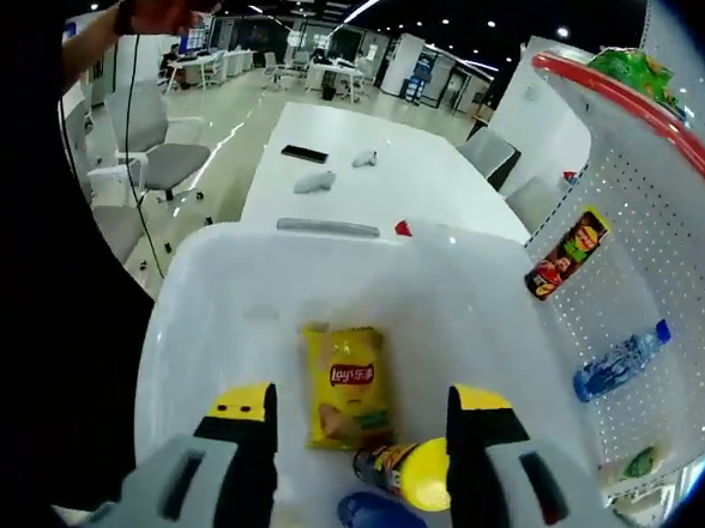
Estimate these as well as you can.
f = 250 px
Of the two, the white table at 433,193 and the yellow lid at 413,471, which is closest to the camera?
yellow lid

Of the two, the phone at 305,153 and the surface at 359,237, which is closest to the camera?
surface at 359,237

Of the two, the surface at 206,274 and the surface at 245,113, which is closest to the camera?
surface at 206,274

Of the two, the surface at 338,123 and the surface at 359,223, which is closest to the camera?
surface at 359,223

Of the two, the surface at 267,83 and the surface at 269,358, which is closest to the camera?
surface at 269,358

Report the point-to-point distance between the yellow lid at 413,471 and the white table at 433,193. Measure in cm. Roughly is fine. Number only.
92

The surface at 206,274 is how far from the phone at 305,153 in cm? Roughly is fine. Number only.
75

